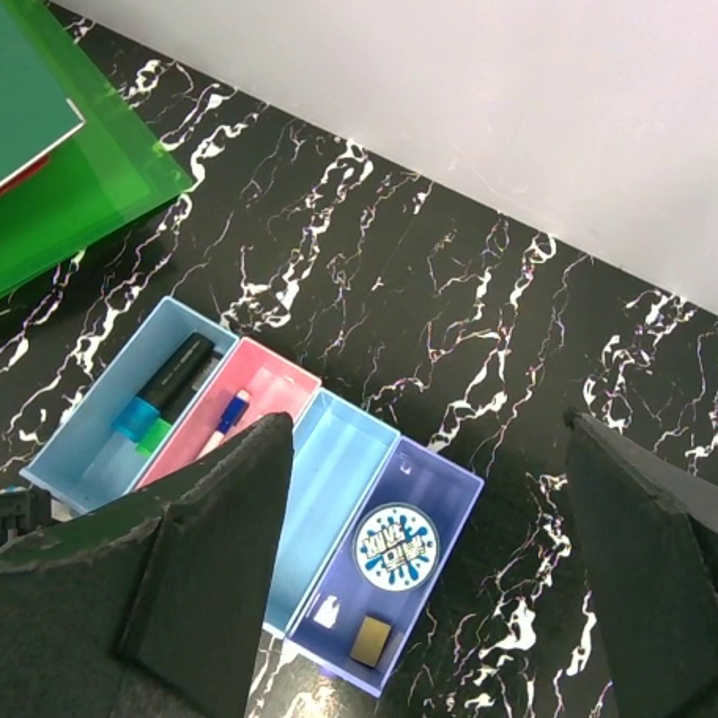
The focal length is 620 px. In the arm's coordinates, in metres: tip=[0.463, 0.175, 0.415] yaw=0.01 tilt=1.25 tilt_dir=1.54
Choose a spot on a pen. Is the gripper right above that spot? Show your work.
Pen: pixel (233, 411)
Where the gripper would land: (380, 536)
Gap right in the picture ≈ -0.125 m
Gap up in the picture ≈ 0.105 m
Picture right, in the arm's axes = (cos(yaw), sin(yaw)) = (cos(0.01), sin(0.01)) = (1.000, 0.010)
Picture up, in the arm's axes = (-sin(yaw), cos(yaw)) = (-0.010, 1.000)
Move = gap right * picture right + gap up * picture up = -0.125 * (1.000, 0.010) + 0.105 * (-0.010, 1.000) = (-0.126, 0.104) m
Goal = tip + move = (0.463, 0.175) + (-0.126, 0.104) = (0.337, 0.279) m
Distance to move = sqrt((-0.126)^2 + 0.104^2) = 0.163 m
Lined up (within 0.02 m)? 0.163 >= 0.02, so no
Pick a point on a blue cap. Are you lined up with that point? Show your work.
Blue cap: pixel (139, 414)
Where the gripper would land: (380, 536)
Gap right in the picture ≈ -0.202 m
Gap up in the picture ≈ 0.100 m
Picture right, in the arm's axes = (cos(yaw), sin(yaw)) = (cos(0.01), sin(0.01)) = (1.000, 0.010)
Picture up, in the arm's axes = (-sin(yaw), cos(yaw)) = (-0.010, 1.000)
Move = gap right * picture right + gap up * picture up = -0.202 * (1.000, 0.010) + 0.100 * (-0.010, 1.000) = (-0.203, 0.098) m
Goal = tip + move = (0.463, 0.175) + (-0.203, 0.098) = (0.260, 0.273) m
Distance to move = sqrt((-0.203)^2 + 0.098^2) = 0.225 m
Lined up (within 0.02 m)? 0.225 >= 0.02, so no
